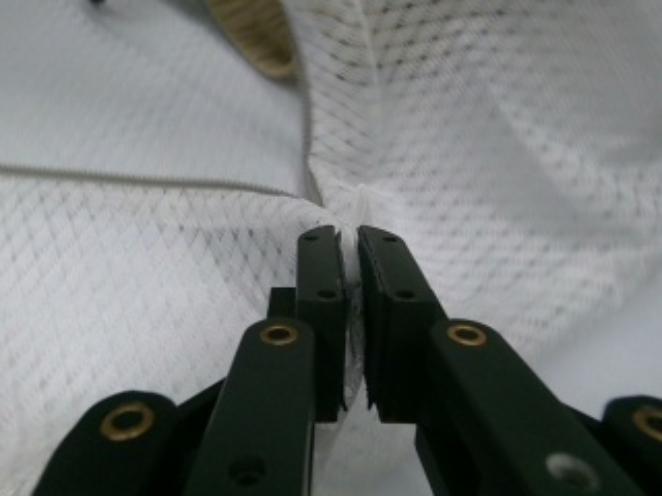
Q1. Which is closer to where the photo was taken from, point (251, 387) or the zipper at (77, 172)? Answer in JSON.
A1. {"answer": "point (251, 387)"}

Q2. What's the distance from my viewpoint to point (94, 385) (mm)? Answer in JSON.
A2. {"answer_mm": 104}

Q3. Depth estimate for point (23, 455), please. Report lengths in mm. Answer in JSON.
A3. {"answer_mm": 93}

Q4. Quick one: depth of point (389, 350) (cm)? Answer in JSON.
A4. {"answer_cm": 7.8}

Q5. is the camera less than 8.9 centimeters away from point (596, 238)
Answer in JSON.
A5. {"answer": false}

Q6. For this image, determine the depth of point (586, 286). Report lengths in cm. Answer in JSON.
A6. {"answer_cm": 13.8}

